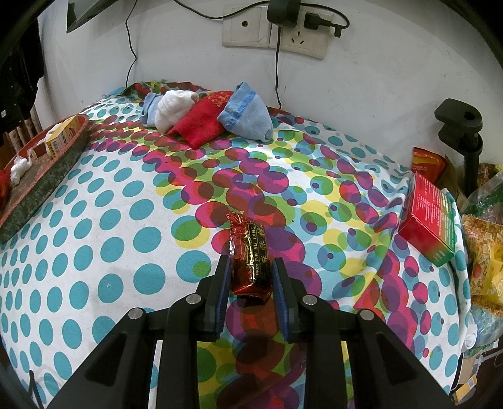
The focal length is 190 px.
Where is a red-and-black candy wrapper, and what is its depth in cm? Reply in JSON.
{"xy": [249, 261], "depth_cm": 11.0}
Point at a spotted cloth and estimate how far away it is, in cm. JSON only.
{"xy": [125, 220], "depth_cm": 14.6}
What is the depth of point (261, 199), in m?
0.172
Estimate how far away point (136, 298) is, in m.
0.106
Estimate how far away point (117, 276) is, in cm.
11.4
